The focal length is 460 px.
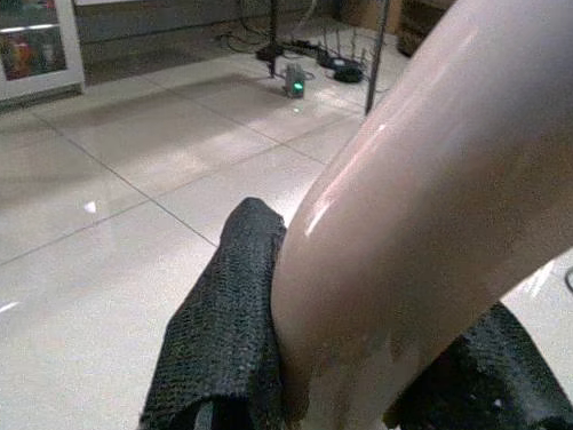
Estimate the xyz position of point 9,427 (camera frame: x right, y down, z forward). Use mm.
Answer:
(-429, 328, 738)

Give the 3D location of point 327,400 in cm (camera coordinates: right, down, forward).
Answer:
(0.6, 2.5, 6.5)

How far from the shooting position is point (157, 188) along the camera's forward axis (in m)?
1.272

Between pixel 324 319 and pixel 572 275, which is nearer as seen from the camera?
pixel 324 319

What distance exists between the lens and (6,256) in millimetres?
1022

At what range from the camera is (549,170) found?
64mm

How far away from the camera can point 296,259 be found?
62 mm

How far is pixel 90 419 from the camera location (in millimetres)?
755

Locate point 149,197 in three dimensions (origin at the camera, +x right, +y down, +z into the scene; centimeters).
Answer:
(-36.5, -4.8, 123.5)

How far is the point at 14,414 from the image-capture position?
75.3cm

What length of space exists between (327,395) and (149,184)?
1280mm

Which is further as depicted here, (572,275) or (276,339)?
(572,275)

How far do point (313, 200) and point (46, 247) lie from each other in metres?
1.132

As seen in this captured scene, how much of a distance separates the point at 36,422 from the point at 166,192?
642 millimetres

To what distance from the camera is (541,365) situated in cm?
6.5

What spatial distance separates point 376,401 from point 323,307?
0.018 meters

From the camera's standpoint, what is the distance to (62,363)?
828 mm

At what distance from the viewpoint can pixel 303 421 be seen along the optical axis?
0.221ft

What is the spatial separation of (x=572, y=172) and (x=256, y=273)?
0.150 feet
